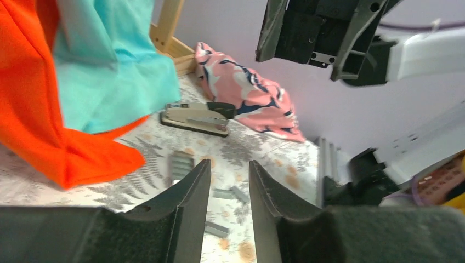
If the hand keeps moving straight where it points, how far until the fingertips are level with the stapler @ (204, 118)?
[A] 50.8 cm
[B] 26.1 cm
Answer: B
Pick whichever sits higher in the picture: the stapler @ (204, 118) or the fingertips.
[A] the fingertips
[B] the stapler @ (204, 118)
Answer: B
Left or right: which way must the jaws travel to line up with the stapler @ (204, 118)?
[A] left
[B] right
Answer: A
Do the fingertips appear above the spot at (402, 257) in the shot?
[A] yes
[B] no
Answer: A
